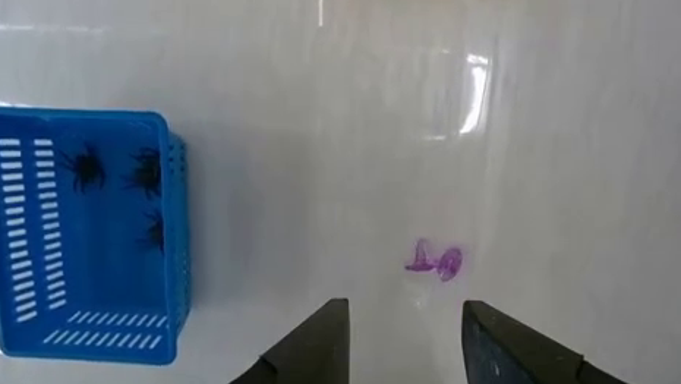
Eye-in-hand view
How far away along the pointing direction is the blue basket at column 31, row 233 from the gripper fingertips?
0.191 m
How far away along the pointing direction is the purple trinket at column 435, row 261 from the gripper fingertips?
0.208 m
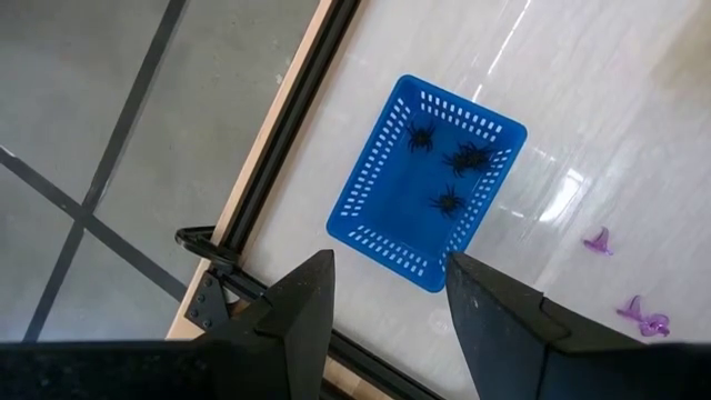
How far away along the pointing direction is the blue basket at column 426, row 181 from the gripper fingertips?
0.239 m
